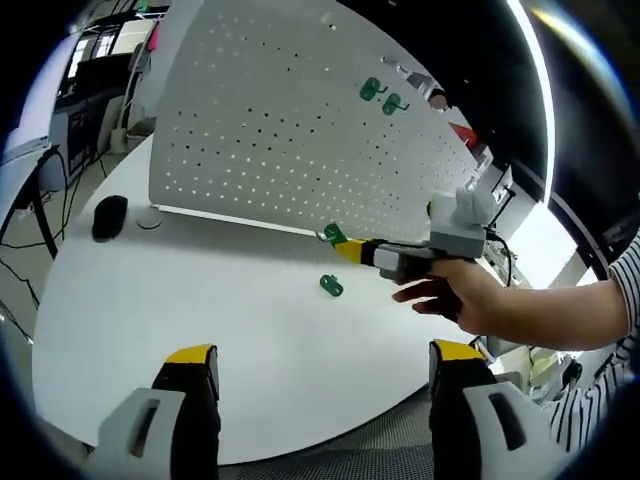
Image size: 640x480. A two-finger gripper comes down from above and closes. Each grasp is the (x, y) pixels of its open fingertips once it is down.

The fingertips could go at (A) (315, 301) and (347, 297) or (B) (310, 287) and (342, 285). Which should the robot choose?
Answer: B

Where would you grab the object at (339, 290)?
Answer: [[316, 276], [343, 298]]

